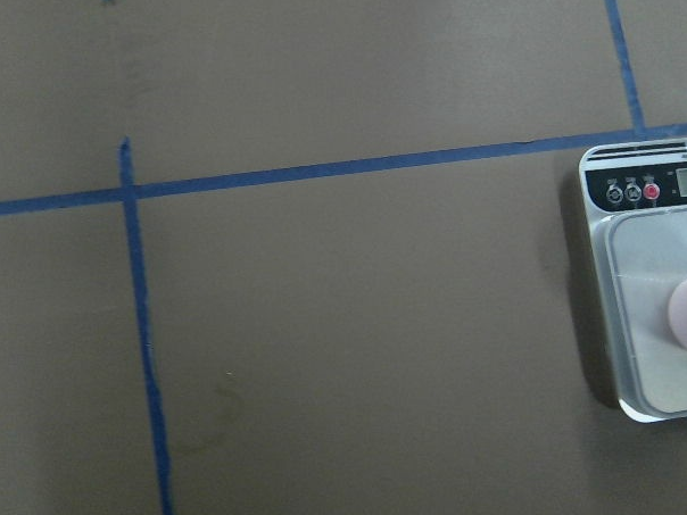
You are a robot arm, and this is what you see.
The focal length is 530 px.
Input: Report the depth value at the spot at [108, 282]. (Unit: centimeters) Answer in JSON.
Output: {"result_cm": 38.2}
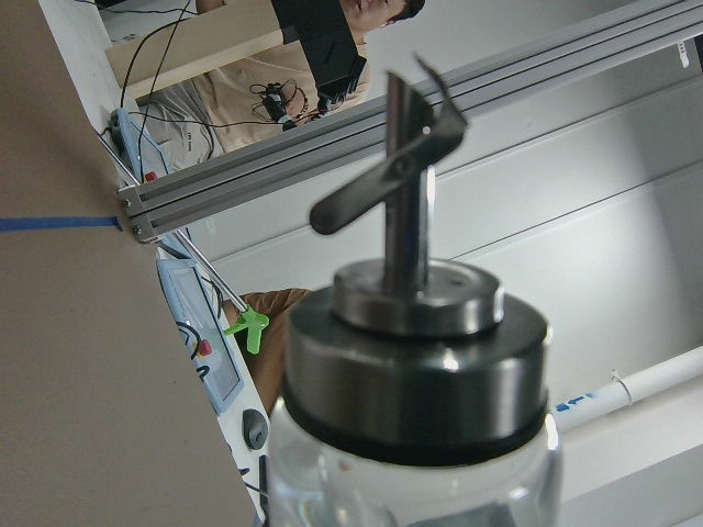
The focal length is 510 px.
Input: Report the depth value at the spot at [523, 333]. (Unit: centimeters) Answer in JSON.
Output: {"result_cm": 22.2}
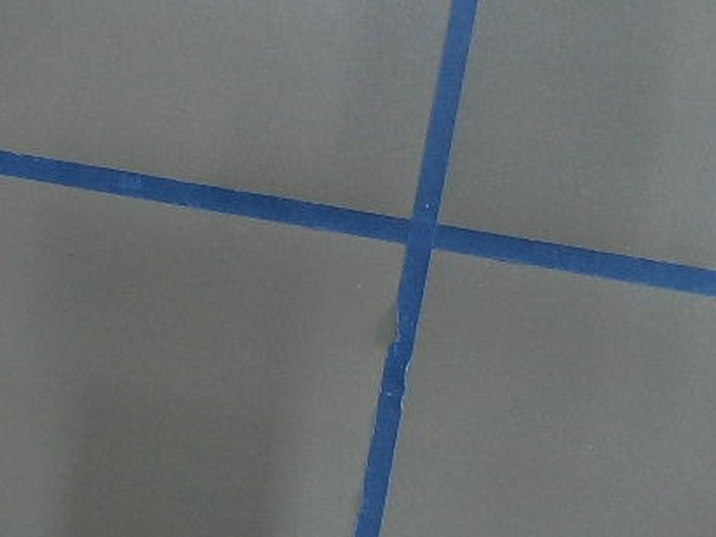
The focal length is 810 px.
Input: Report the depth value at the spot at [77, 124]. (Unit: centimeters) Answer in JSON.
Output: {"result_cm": 32.7}
